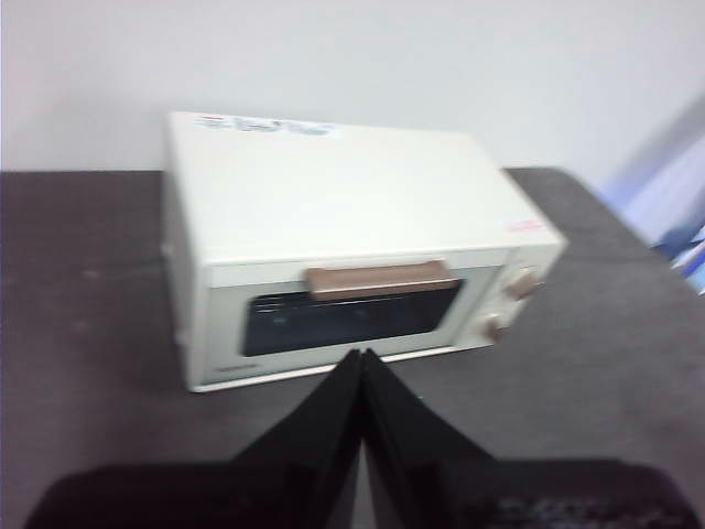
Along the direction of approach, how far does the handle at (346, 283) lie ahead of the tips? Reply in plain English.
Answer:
Along the gripper's pointing direction, the handle at (346, 283) lies ahead of the fingertips by 0.273 m.
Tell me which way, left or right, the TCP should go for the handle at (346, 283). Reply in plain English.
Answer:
Aligning the TCP with the handle at (346, 283) requires a shift to the left.
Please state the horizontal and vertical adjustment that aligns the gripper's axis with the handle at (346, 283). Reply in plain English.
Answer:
Aligning the claw with the handle at (346, 283) in the gripper frame takes 0.013 m left and 0.086 m down.
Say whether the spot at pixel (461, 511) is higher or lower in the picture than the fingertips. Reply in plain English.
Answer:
The spot at pixel (461, 511) is lower in the picture.
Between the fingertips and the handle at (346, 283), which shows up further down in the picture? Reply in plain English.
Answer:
In the picture, the fingertips appear further down.
